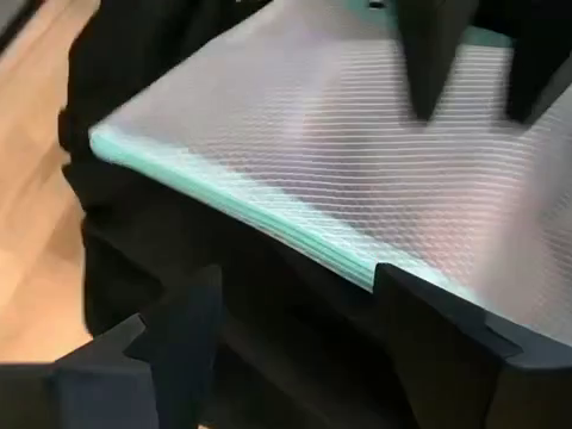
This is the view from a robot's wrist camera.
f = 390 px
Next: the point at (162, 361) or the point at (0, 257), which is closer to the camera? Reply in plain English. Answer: Between the point at (162, 361) and the point at (0, 257), the one closer to the camera is the point at (162, 361).
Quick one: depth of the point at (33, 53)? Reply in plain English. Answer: The z-distance from the camera to the point at (33, 53) is 325 mm.
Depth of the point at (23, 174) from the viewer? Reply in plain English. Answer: The point at (23, 174) appears at a camera distance of 285 mm.
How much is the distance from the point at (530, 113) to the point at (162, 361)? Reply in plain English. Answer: The estimated distance from the point at (162, 361) to the point at (530, 113) is 128 mm.
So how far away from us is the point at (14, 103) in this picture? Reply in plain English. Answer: The point at (14, 103) lies at roughly 308 mm from the camera.
